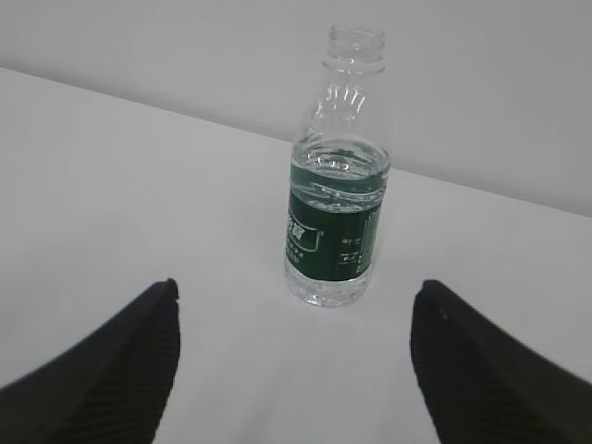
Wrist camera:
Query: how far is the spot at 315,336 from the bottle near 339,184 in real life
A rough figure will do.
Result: about 99 mm
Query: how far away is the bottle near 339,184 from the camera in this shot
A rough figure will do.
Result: about 257 mm
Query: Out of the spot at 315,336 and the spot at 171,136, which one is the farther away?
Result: the spot at 171,136
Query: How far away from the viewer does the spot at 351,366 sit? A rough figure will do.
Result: about 269 mm
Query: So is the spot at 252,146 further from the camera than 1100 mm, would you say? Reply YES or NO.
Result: NO
